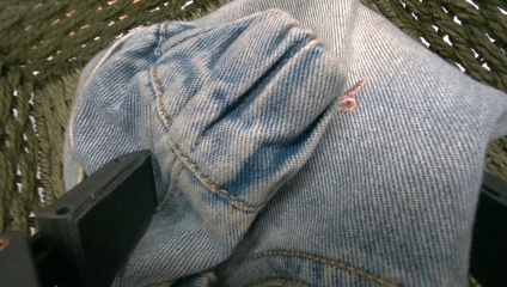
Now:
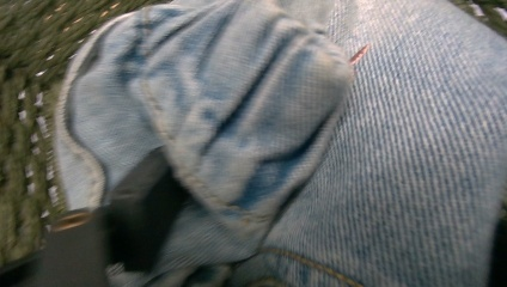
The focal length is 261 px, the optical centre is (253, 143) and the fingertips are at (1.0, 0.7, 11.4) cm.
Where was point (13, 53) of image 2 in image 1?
[12, 50]
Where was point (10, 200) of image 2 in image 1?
[0, 198]
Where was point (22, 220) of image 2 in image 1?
[9, 220]
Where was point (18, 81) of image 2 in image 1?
[13, 79]
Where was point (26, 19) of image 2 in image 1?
[34, 21]
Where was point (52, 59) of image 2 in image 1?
[51, 59]
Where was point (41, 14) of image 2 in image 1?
[49, 18]
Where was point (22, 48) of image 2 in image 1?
[22, 47]
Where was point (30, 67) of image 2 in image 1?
[27, 66]
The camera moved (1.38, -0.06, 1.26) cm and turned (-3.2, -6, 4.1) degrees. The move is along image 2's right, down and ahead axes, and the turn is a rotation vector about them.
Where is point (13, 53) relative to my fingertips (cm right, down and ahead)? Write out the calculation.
Same point in image 1: (12, 50)
Lens distortion: small
With the camera's turn undone = (12, 50) rotated by (3.2, 6, -4.1) degrees = (49, 58)
Disparity in x = 49 - 13 = 36 px
Pixels from centre = 49 - 253 = -204 px
Depth = (focal length × move right - pixels from centre × move ahead) / disparity = (261 × 1.38 - (-204) × 1.26) / 36 = (360.18 - (-257.04)) / 36 = 617.22 / 36 = 17.1 cm
Right of the camera ≈ -15.9 cm
Down from the camera ≈ -6.0 cm
Offset = (right, down, depth) - fingertips = (-15.9, -6.0, 17.1) - (1.0, 0.7, 11.4) = (-16.9, -6.7, 5.7) cm
Between the fingers? no
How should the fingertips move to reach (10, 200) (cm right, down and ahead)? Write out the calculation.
Same point in image 1: (0, 198)
Lens distortion: small
With the camera's turn undone = (0, 198) rotated by (3.2, 6, -4.1) degrees = (54, 194)
Disparity in x = 54 - 10 = 44 px
Pixels from centre = 54 - 253 = -199 px
Depth = (focal length × move right - pixels from centre × move ahead) / disparity = (261 × 1.38 - (-199) × 1.26) / 44 = (360.18 - (-250.74)) / 44 = 610.92 / 44 = 13.9 cm
Right of the camera ≈ -13.1 cm
Down from the camera ≈ 3.0 cm
Offset = (right, down, depth) - fingertips = (-13.1, 3.0, 13.9) - (1.0, 0.7, 11.4) = (-14.1, 2.3, 2.5) cm
Between the fingers? no
